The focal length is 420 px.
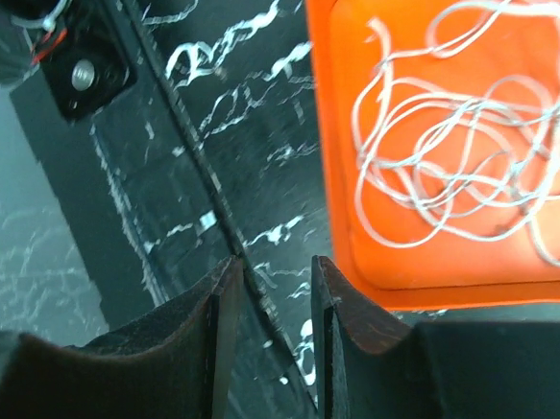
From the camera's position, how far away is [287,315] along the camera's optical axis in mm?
272

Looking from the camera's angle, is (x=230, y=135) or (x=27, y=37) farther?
(x=27, y=37)

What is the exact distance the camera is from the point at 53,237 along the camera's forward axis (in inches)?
13.23

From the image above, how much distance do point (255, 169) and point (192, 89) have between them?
0.073 metres

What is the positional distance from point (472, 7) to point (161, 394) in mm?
251

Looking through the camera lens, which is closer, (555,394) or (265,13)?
(555,394)

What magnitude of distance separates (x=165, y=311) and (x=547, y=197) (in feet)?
0.704

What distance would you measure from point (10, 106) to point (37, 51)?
0.053 metres

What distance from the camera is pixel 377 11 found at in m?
0.246

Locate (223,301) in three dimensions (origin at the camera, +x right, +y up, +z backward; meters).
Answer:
(-0.015, -0.025, -0.114)

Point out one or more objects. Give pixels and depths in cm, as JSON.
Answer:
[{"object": "black base rail", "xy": [194, 148], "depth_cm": 29.4}]

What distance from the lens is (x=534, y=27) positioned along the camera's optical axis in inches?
8.62

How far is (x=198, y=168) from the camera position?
29.4cm

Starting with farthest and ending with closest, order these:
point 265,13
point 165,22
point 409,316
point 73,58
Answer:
point 73,58, point 165,22, point 265,13, point 409,316

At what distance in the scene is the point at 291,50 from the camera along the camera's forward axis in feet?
0.874

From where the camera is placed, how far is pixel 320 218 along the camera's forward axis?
26.3 cm

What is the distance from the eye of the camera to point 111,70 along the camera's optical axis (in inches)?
12.20

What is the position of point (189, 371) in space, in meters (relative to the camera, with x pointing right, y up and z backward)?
(-0.017, -0.031, -0.081)
